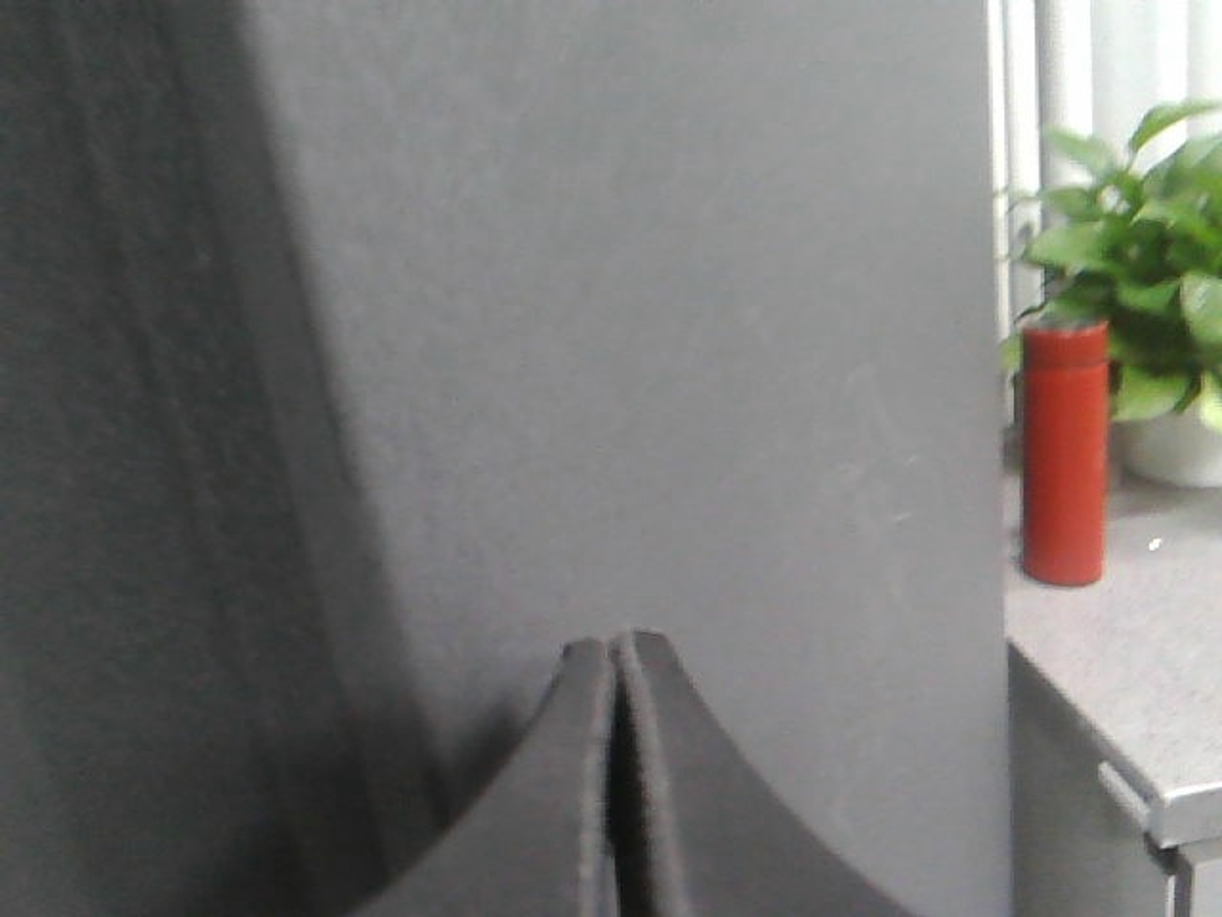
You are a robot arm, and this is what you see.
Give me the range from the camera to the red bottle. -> Looks like 72.4 cm.
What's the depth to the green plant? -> About 83.7 cm.
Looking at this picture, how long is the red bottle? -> Somewhere around 20.7 cm.
